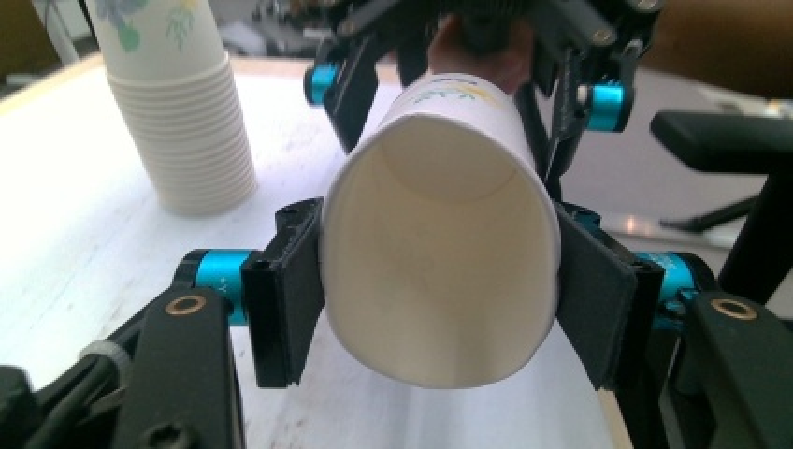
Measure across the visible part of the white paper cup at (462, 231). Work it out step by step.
Physical size: about 5.2 cm
Edge pixels: (324, 231), (558, 231)
Apparent size = 558 - 324 = 234 px
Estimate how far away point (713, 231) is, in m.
1.100
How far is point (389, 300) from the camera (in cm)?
10.5
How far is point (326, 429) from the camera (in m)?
0.185
